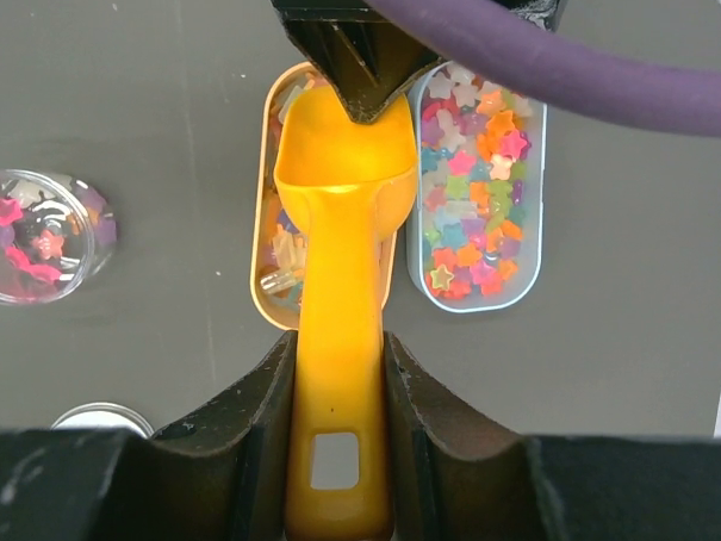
Going straight from the tan oval tray seen at (260,228) to the pale-blue oval tray seen at (536,205) covers 21.6 centimetres.
distance from the orange plastic scoop seen at (337,228) to the point at (633,223) is roughly 38.6 centimetres
From where the picture was taken, the tan oval tray seen at (260,228) is about 34.9 centimetres away.
Measured from the camera, the orange plastic scoop seen at (337,228) is 15.1 centimetres away.
The distance between the camera and the point at (609,418) comes out to 47.5 centimetres.
The scene depth at the pale-blue oval tray seen at (536,205) is 37.0 centimetres.
The distance between the camera and the point at (176,230) comes out to 35.3 centimetres.
